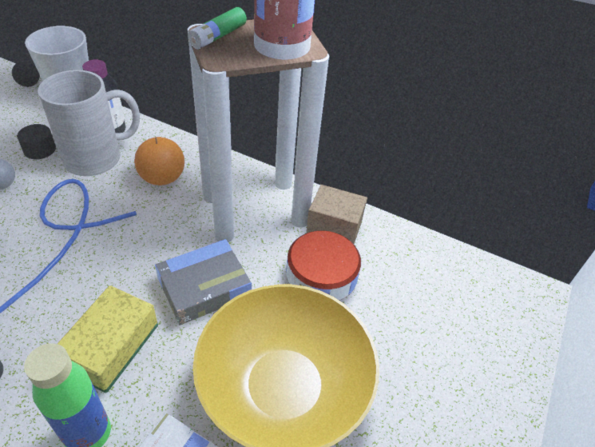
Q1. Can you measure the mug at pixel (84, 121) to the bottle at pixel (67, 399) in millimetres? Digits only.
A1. 372

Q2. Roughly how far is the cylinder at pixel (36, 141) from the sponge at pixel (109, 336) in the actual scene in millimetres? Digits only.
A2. 341

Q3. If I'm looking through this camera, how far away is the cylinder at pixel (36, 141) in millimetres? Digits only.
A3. 708

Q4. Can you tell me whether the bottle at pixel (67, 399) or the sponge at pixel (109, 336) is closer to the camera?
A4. bottle

